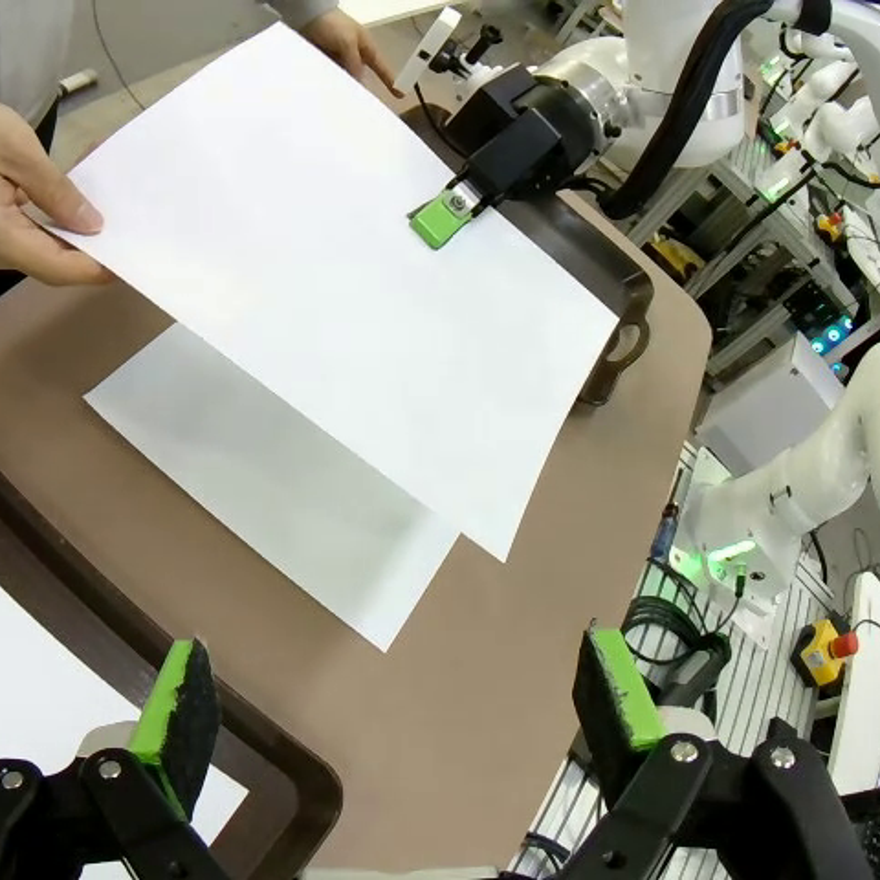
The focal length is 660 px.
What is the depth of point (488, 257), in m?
0.433
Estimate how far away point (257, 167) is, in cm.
36.7
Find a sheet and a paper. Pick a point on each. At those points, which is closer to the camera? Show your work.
Sheet: at (340, 530), depth ≈ 50.8 cm
Paper: at (255, 197), depth ≈ 36.3 cm
Depths: 36.3 < 50.8
Answer: paper
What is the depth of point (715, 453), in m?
2.193
